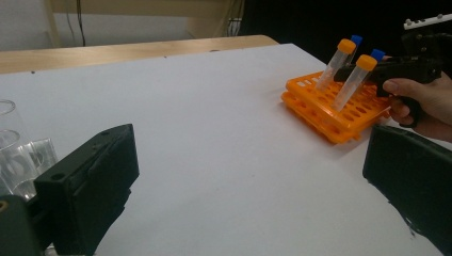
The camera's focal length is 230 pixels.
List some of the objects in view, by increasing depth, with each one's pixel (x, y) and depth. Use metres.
- test tube with blue cap: [365, 64]; 0.281 m
- test tube with blue cap: [345, 47]; 0.312 m
- orange test tube rack: [364, 109]; 0.357 m
- test tube with blue cap: [357, 40]; 0.371 m

